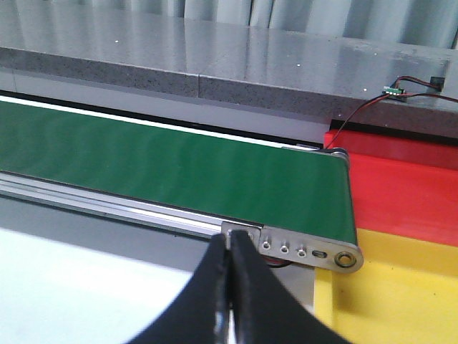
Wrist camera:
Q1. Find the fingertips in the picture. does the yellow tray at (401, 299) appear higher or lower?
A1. Lower.

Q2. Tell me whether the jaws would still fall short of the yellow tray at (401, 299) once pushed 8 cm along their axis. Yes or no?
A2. Yes.

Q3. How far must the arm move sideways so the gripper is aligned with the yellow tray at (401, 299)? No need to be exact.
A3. Right: 15 cm.

